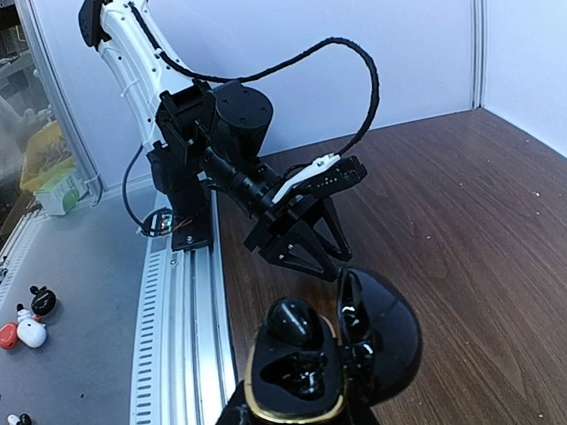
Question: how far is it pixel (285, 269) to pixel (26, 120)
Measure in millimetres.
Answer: 1151

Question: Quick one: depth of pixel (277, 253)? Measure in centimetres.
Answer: 36.4

